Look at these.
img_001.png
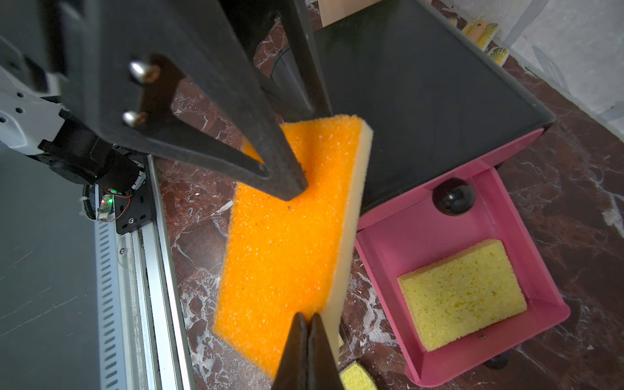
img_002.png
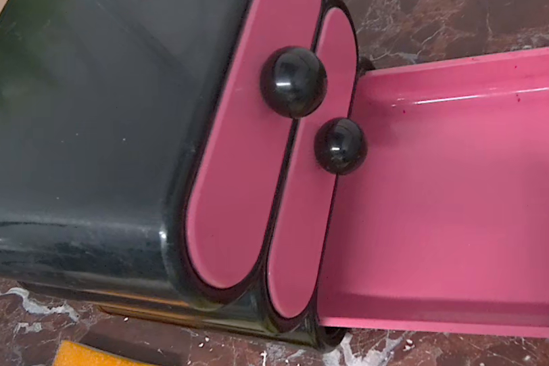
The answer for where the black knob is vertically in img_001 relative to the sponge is up.
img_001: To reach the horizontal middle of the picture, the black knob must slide left.
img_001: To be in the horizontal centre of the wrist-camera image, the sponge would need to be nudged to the left.
